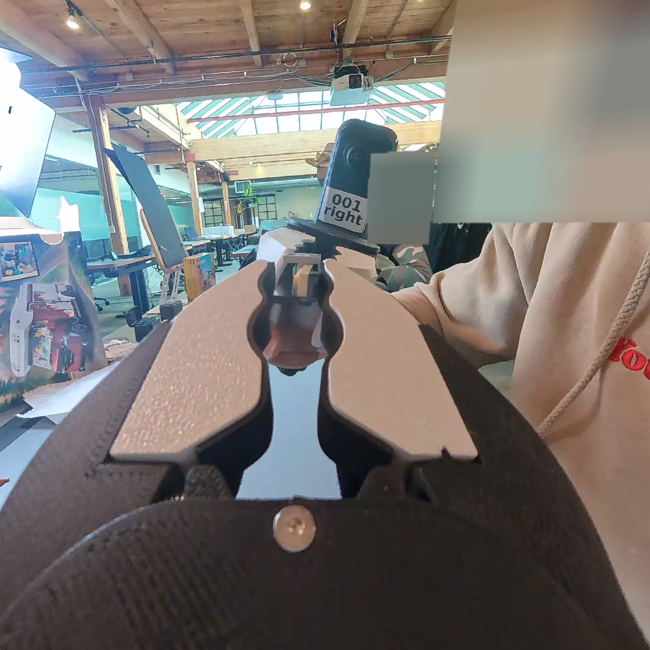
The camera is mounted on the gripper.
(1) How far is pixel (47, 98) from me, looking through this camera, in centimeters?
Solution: around 430.8cm
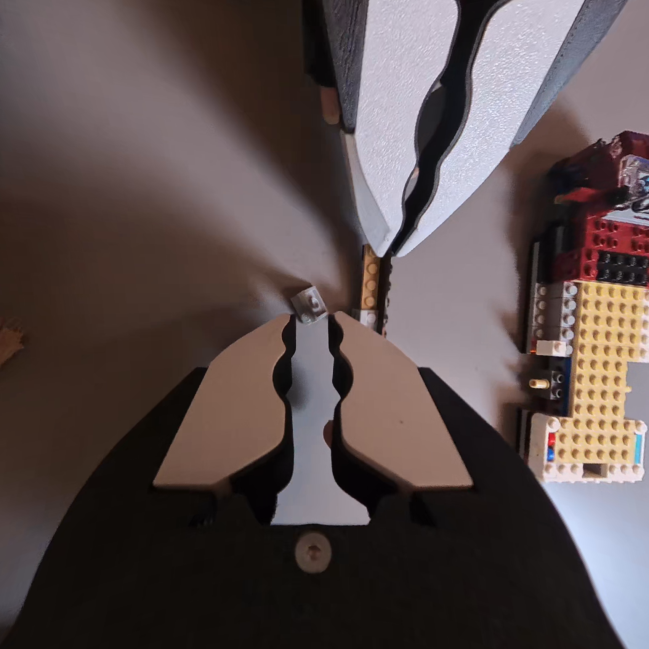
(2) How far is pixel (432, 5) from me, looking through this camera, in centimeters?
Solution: around 8.9cm
